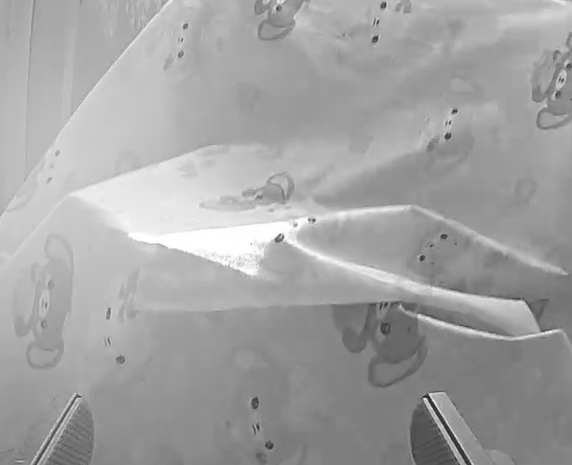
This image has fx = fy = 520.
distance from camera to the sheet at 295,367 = 284 millimeters
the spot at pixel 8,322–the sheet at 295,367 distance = 219 millimeters
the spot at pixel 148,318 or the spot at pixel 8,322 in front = The spot at pixel 148,318
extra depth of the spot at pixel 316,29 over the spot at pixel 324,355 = 188 millimeters
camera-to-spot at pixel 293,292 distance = 268 millimeters
